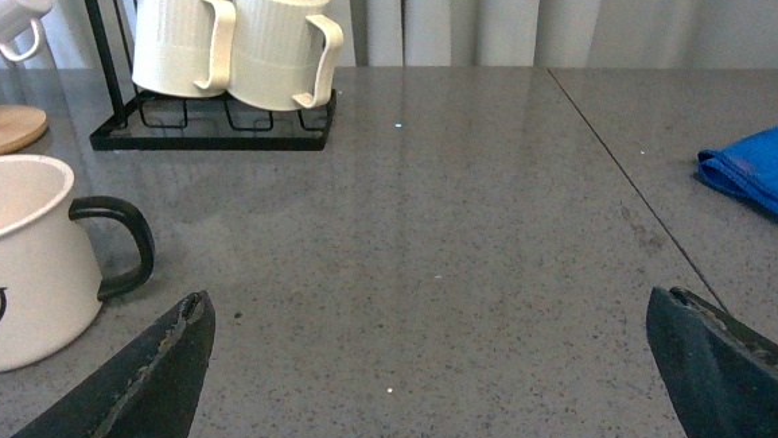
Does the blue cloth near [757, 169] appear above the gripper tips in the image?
yes
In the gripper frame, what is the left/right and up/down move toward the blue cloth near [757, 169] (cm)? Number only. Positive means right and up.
[29.7, -13.2]
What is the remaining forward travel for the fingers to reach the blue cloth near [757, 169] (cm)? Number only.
29.4
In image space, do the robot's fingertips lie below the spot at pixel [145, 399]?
no
